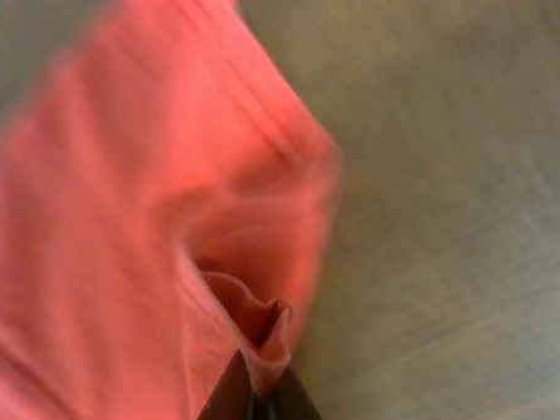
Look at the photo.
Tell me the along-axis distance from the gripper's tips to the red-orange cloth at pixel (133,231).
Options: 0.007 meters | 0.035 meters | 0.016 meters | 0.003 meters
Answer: 0.035 meters
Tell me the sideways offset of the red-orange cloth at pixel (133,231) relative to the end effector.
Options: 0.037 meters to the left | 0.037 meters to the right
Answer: 0.037 meters to the left
